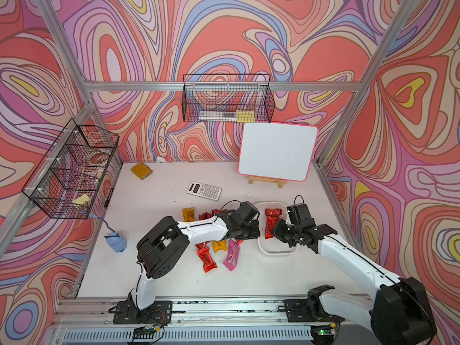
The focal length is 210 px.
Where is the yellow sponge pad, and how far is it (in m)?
(141, 170), 1.181 m
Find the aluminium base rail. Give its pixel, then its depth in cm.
(241, 321), 74.1 cm
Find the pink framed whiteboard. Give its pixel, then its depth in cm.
(280, 151), 104.2 cm
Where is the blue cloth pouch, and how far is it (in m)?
(117, 242), 0.842 m
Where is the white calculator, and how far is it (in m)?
(200, 190), 1.082 m
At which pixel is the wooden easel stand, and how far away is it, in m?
(281, 183), 1.076 m
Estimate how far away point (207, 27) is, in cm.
77.6
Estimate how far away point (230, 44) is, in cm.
82.0
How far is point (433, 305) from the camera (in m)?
0.64
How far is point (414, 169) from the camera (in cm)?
69.1
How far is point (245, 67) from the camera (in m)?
0.88
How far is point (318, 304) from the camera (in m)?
0.65
